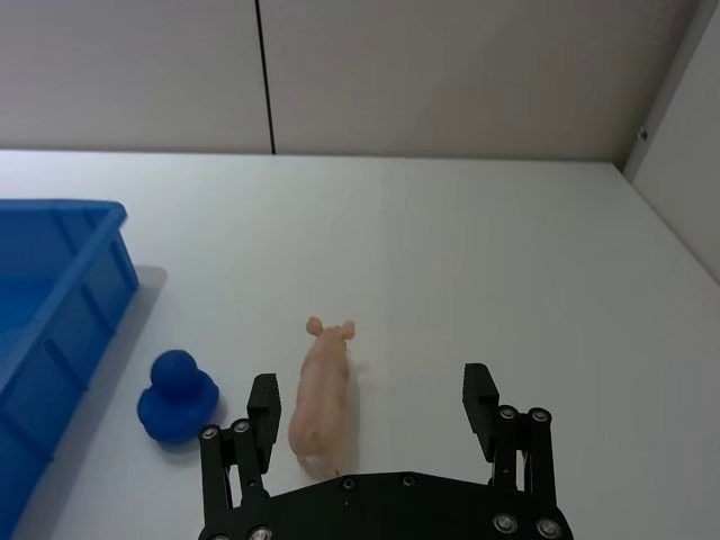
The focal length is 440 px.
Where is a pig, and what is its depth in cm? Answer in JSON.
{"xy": [321, 394], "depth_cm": 24.4}
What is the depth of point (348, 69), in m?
0.487
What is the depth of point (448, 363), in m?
0.319
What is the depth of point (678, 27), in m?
0.455
